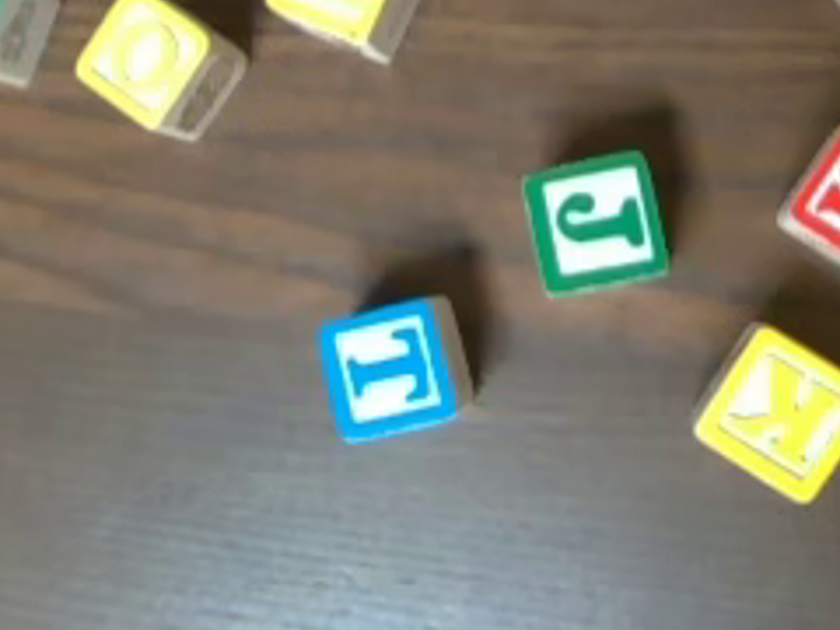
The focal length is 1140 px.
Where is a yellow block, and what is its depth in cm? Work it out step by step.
Position in the image: (785, 411)
Edge pixels: (747, 472), (818, 359)
Size in the image = √((818 − 747)² + (472 − 359)²) = 133 px
True size ≈ 3.0 cm
Depth = focal length × true size ÷ size in the image = 1140 × 3.0 ÷ 133 = 25.7 cm
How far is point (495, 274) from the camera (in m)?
0.31
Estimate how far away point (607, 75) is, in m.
0.30
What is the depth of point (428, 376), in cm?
27.8
